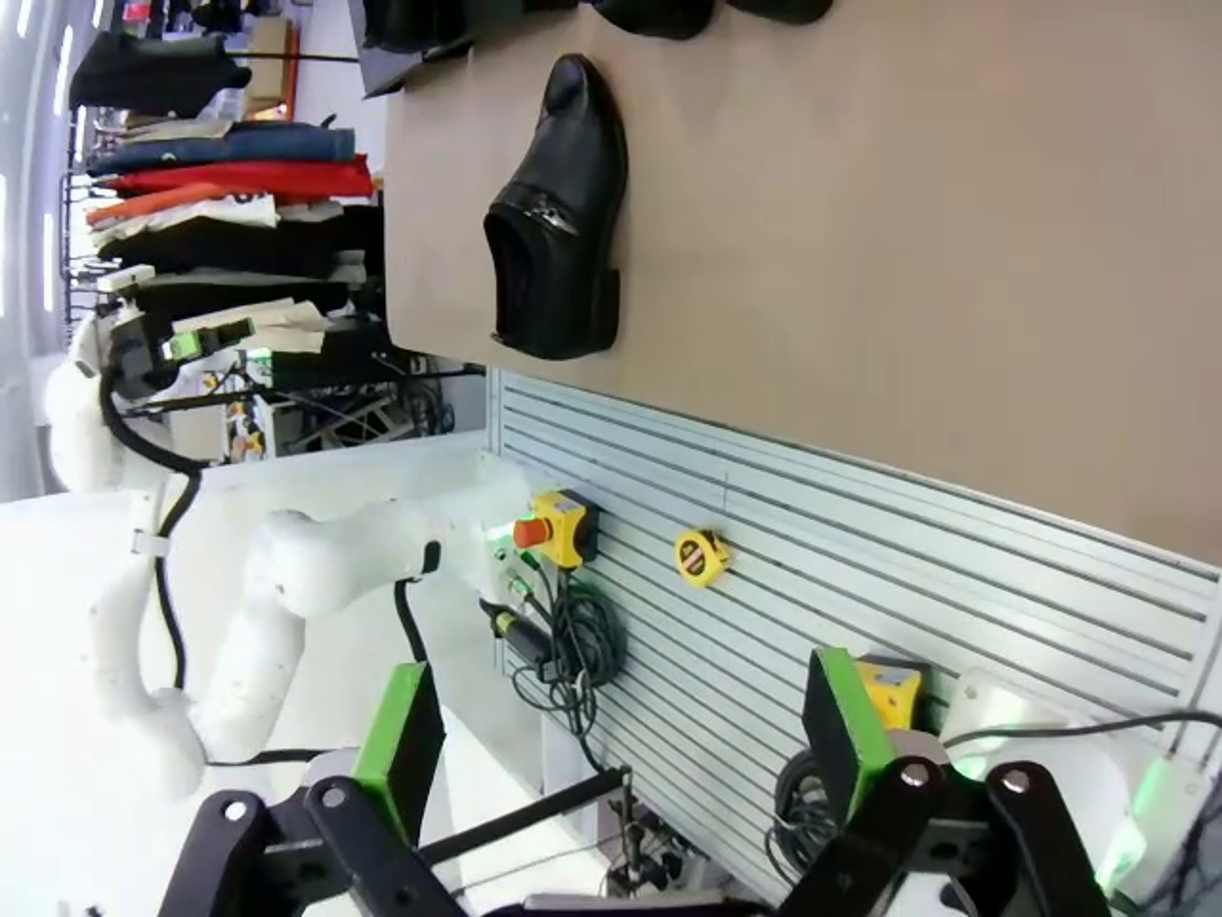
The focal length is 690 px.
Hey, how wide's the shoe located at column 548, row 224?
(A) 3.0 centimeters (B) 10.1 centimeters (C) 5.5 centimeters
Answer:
B
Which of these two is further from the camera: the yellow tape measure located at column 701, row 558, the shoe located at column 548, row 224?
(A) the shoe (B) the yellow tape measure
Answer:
B
